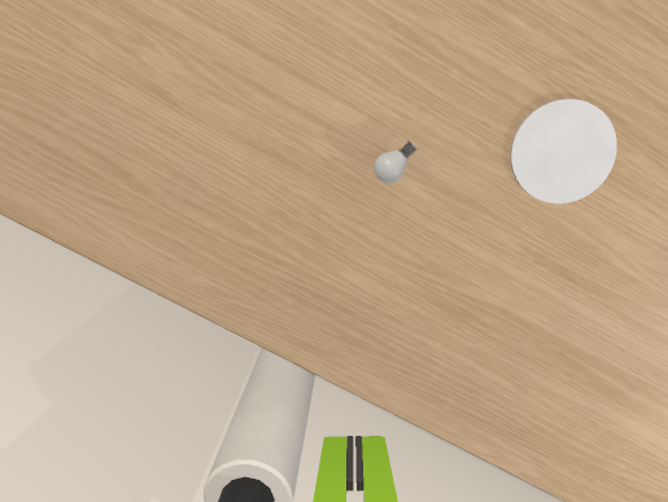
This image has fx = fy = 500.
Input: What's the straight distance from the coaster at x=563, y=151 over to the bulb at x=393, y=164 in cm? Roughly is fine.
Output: 14cm
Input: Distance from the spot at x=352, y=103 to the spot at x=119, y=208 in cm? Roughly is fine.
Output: 22cm
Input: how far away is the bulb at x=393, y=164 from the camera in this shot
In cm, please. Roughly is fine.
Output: 40cm
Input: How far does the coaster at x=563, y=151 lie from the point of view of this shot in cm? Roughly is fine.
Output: 41cm
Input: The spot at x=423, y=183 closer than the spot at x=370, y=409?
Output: yes
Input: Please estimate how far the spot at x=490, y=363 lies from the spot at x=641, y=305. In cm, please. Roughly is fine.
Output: 14cm
